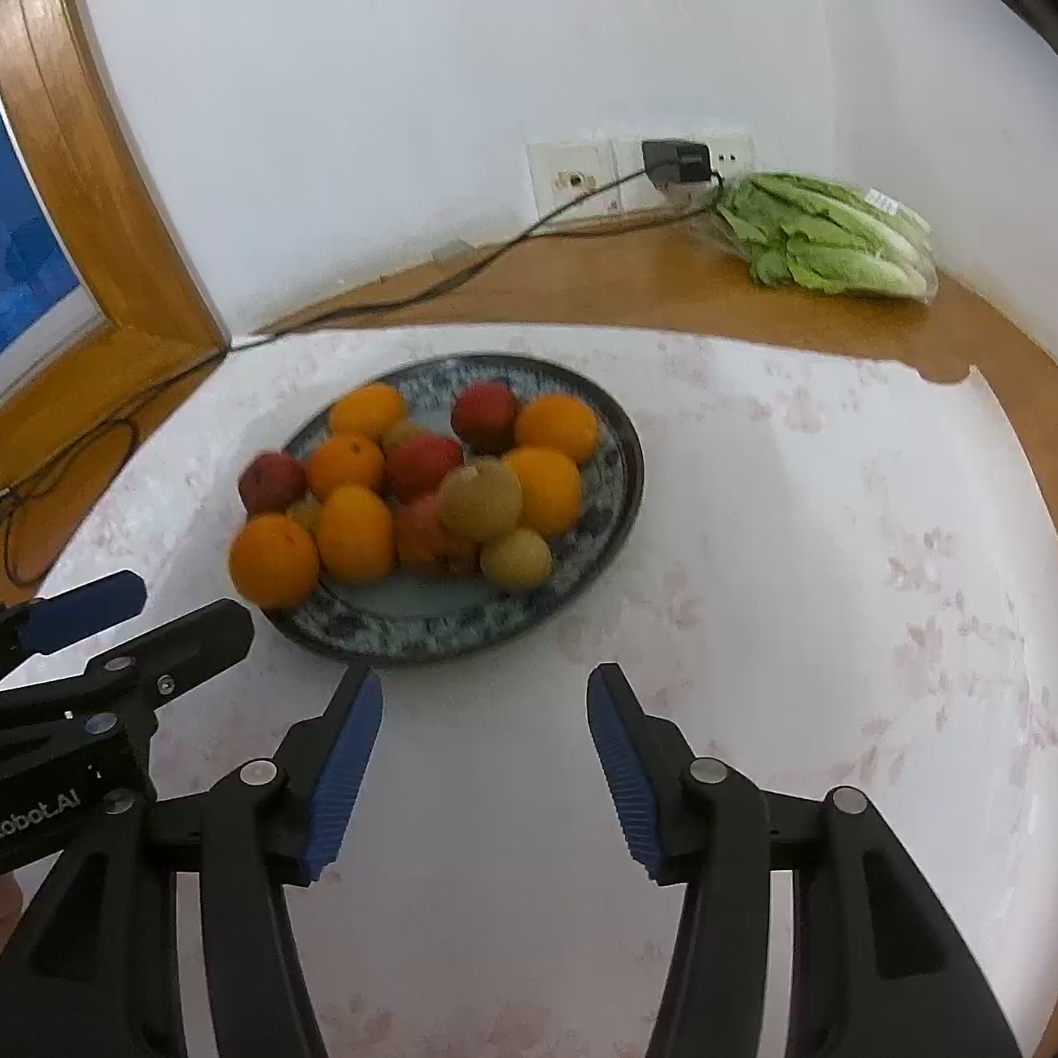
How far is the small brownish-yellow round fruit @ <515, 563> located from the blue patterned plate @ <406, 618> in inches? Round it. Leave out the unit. 2
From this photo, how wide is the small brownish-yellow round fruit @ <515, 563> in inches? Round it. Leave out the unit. 1
